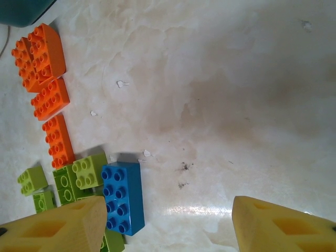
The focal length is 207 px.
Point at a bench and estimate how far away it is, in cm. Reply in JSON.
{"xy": [236, 79], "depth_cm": 14.5}
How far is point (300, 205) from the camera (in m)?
0.131
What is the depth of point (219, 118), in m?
0.154
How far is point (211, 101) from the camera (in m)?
0.156
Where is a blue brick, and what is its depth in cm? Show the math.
Location: (121, 197)
Opposite edges: (119, 162), (126, 234)
Span in pixels = √((126 − 119)² + (234 − 162)²) = 72 px
Real span ≈ 6.6 cm
Depth = focal length × real span / span in pixels = 207 × 6.6 / 72 = 19.0 cm
